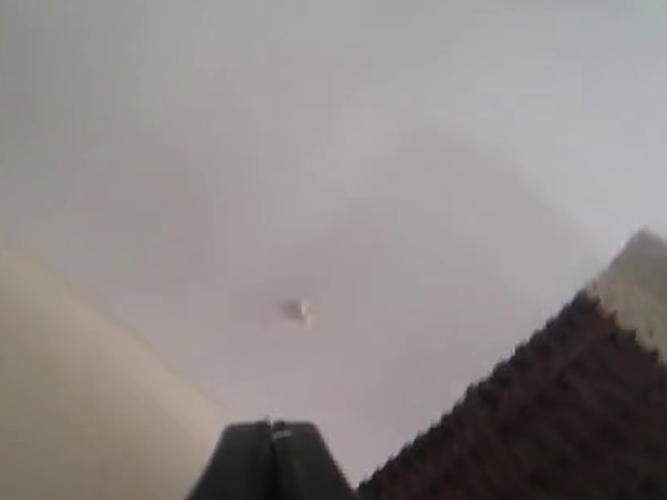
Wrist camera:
### Camera-to-point at (x=122, y=276) range, in mm? No need to be exact.
The depth is 670 millimeters.

### Camera-to-point at (x=371, y=136) range, in mm? No need to be exact.
The depth is 648 millimeters.

### Camera-to-point at (x=525, y=97) range, in mm? No need to be exact.
The depth is 648 millimeters.

### Camera-to-point at (x=328, y=441) range, in mm? No need to be exact.
The depth is 739 millimeters.

### Camera-to-point at (x=136, y=33) range, in mm? No need to be exact.
The depth is 607 millimeters.

### Camera-to-point at (x=639, y=100) range, in mm? No need to be exact.
The depth is 656 millimeters.

